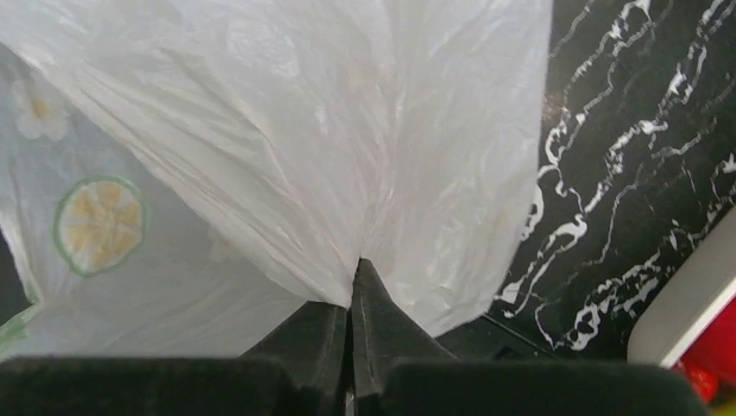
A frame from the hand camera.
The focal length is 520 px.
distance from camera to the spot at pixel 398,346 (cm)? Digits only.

8.5

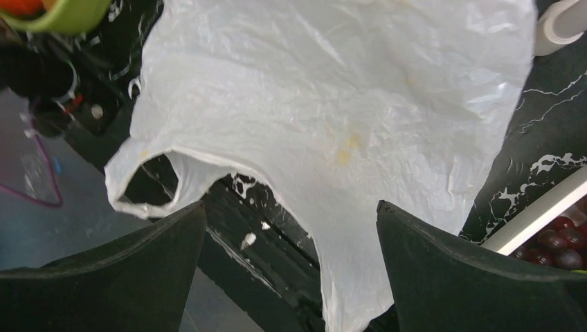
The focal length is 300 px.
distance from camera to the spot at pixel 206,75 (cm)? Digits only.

32.9

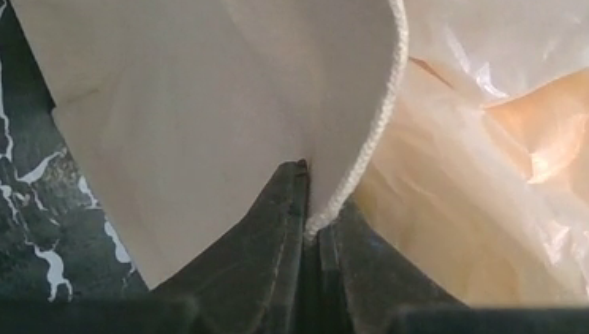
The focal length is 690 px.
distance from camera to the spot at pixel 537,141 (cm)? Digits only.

12.8

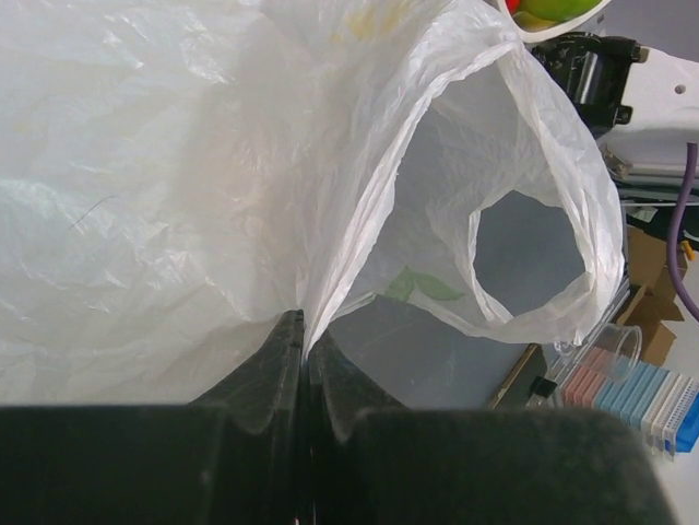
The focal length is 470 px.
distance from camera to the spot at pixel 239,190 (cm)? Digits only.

31.5

